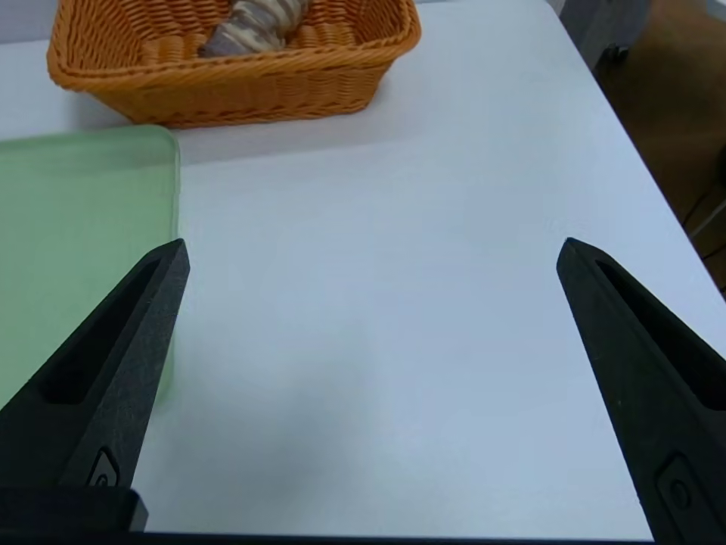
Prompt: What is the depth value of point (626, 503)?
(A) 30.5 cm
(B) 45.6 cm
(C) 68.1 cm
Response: (A)

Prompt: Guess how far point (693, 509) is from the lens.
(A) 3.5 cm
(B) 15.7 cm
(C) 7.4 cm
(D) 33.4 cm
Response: (C)

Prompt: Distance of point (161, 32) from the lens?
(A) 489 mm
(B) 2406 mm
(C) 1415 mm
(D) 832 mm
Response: (A)

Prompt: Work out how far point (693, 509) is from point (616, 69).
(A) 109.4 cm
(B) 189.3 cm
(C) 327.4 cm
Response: (B)

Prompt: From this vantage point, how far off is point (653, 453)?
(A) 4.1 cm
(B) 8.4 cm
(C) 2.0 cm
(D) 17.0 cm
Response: (B)

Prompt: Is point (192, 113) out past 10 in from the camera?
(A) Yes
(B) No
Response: (A)

